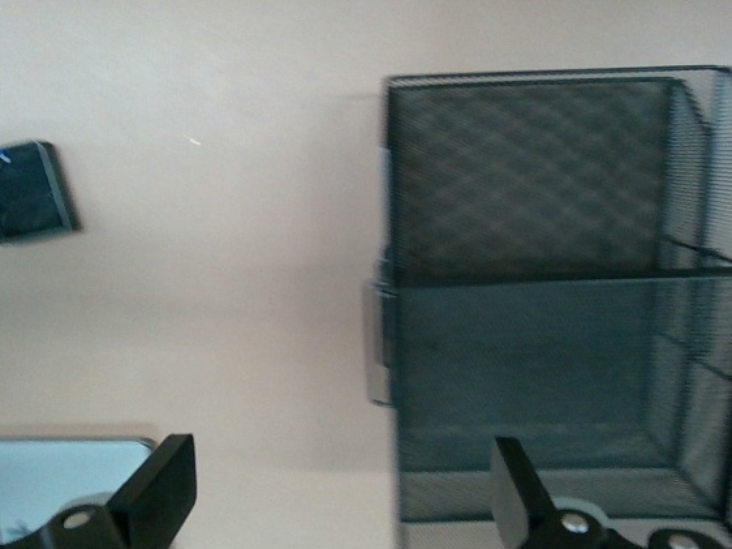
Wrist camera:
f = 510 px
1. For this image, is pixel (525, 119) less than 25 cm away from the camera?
nope
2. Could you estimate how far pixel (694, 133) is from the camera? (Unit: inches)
Looks like 15.3 in.
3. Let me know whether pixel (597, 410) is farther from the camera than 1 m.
nope
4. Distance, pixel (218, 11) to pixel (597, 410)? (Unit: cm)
The distance is about 49.5 cm.
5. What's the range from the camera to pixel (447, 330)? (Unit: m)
It's roughly 0.465 m from the lens.
